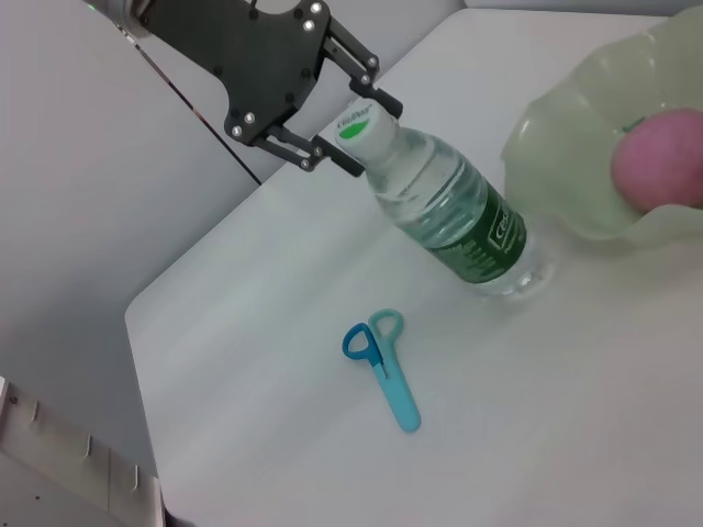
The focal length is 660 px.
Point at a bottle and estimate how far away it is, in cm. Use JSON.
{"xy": [428, 189], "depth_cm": 38.7}
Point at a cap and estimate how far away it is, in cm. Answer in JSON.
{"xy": [367, 129], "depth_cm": 36.5}
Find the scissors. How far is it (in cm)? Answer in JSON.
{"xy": [379, 351], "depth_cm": 49.1}
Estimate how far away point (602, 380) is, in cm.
37.4
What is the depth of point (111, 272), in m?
0.833
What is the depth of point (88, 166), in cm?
77.8
